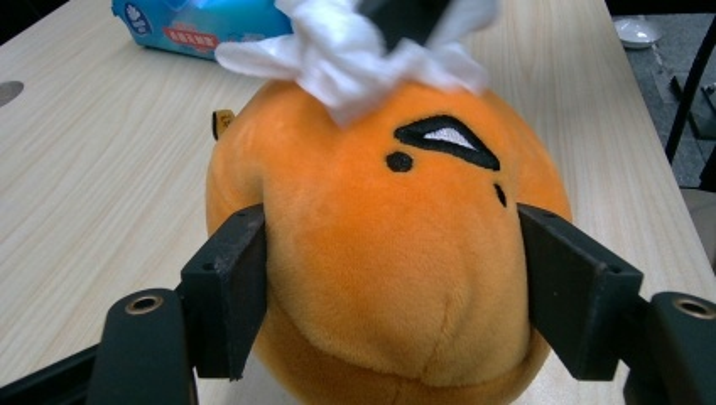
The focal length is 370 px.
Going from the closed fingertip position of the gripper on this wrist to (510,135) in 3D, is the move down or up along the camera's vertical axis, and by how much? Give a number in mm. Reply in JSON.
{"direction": "up", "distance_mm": 24}

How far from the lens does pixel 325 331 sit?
0.236ft

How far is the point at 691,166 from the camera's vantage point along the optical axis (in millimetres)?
975

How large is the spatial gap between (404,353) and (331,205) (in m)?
0.032

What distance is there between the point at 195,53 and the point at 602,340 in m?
0.340

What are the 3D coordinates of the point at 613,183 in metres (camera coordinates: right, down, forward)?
(0.134, -0.010, 0.191)

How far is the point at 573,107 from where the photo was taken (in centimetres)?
22.9

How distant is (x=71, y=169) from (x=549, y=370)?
306mm

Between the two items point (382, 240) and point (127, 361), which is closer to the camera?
point (127, 361)

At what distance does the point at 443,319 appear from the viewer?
0.069 metres

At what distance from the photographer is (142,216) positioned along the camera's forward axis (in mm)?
215

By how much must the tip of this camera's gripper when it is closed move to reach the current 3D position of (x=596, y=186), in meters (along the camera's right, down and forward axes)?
(0.115, -0.016, 0.077)

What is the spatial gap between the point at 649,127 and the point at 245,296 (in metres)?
0.246

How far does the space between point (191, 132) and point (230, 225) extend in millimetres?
210

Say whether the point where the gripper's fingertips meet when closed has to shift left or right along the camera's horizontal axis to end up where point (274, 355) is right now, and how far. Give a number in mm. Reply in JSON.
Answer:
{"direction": "left", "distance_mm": 29}

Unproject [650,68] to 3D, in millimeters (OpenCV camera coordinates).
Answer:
(986, -453, 1225)

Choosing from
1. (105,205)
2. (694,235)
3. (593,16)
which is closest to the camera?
(694,235)

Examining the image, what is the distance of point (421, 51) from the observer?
102 millimetres

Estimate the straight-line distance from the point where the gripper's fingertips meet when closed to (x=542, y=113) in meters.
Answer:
0.169

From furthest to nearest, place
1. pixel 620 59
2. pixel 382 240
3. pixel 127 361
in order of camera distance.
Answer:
pixel 620 59, pixel 382 240, pixel 127 361

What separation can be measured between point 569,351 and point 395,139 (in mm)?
55

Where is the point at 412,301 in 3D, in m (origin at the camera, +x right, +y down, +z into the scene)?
(0.010, 0.018, 0.069)

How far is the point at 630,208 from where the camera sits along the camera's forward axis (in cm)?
18.0

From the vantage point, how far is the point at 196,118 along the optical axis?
26.9 centimetres

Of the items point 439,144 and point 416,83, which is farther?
point 416,83

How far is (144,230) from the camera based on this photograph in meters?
0.209

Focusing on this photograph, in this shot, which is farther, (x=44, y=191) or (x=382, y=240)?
(x=44, y=191)
